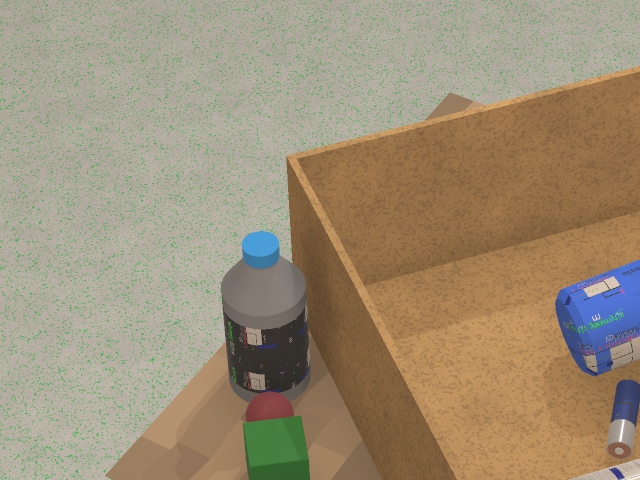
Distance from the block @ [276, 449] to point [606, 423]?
0.28 m
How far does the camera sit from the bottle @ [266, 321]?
1.63 m
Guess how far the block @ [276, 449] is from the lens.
1.60 m
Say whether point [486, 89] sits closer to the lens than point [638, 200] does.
no
